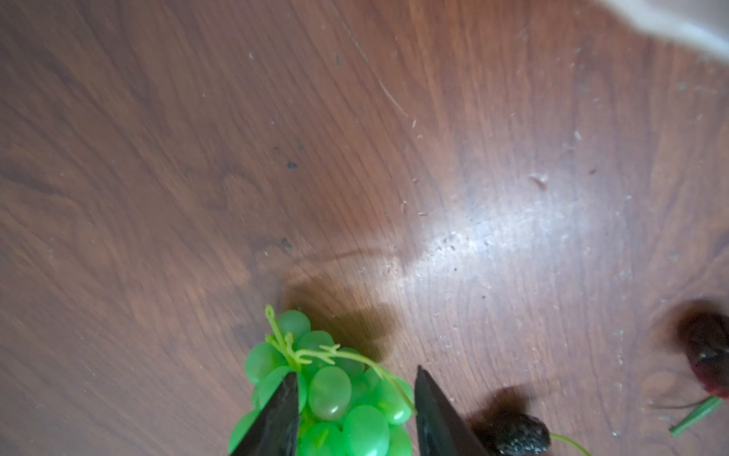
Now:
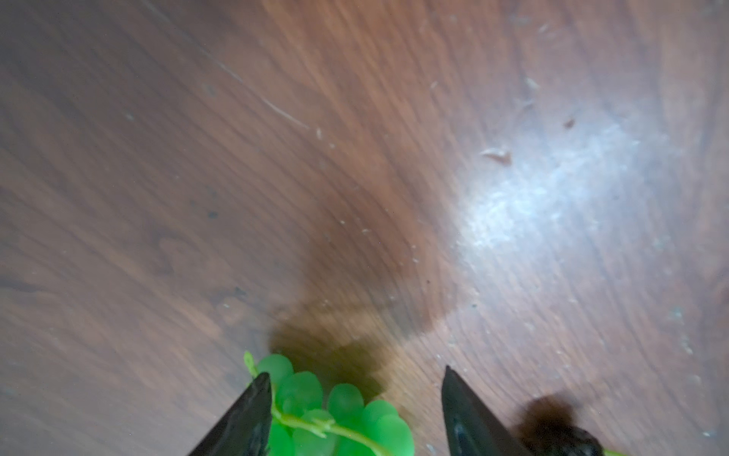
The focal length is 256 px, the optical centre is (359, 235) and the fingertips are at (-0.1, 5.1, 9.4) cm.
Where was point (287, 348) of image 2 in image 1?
[308, 305]
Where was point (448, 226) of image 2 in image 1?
[486, 226]
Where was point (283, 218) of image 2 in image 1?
[355, 185]
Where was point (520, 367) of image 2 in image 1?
[501, 357]
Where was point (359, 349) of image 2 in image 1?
[375, 318]
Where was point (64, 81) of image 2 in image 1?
[199, 4]
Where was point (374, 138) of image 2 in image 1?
[455, 140]
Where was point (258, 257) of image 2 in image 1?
[317, 214]
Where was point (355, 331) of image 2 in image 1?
[377, 301]
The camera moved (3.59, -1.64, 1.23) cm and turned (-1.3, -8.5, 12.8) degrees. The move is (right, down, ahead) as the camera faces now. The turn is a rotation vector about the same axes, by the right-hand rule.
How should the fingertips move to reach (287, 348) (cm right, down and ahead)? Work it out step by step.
In image 1: (308, 305)
Lens distortion: small
With the camera's turn undone = (308, 305) rotated by (1.3, 8.5, -12.8) degrees = (362, 303)
Shift in x = 362 - 287 = 75 px
Pixels from centre = 362 - 359 = 3 px
Depth = (focal length * move right - pixels from centre * move ahead) / shift = (256 * 3.59 - 3 * 1.23) / 75 = (919.04 - 3.69) / 75 = 915.35 / 75 = 12.2 cm
Right of the camera ≈ -3.4 cm
Down from the camera ≈ 5.0 cm
From the fingertips = (right, down, depth) - fingertips = (-3.4, 5.0, 12.2) - (-0.1, 5.1, 9.4) = (-3.3, -0.1, 2.8) cm
Between the fingers? no
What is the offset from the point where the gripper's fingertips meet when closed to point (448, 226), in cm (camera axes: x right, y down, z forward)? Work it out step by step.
In image 1: (486, 226)
Lens distortion: small
With the camera's turn undone = (486, 226) rotated by (1.3, 8.5, -12.8) degrees = (531, 184)
Shift in x = 531 - 448 = 83 px
Pixels from centre = 531 - 359 = 172 px
Depth = (focal length * move right - pixels from centre * move ahead) / shift = (256 * 3.59 - 172 * 1.23) / 83 = (919.04 - 211.56) / 83 = 707.48 / 83 = 8.5 cm
Right of the camera = (x - centre x) * depth / focal length = (448 - 359) * 8.5 / 256 = 3.0 cm
Down from the camera = (y - centre y) * depth / focal length = (226 - 235) * 8.5 / 256 = -0.3 cm
From the fingertips = (right, down, depth) - fingertips = (3.0, -0.3, 8.5) - (-0.1, 5.1, 9.4) = (3.1, -5.4, -0.9) cm
Between the fingers? no
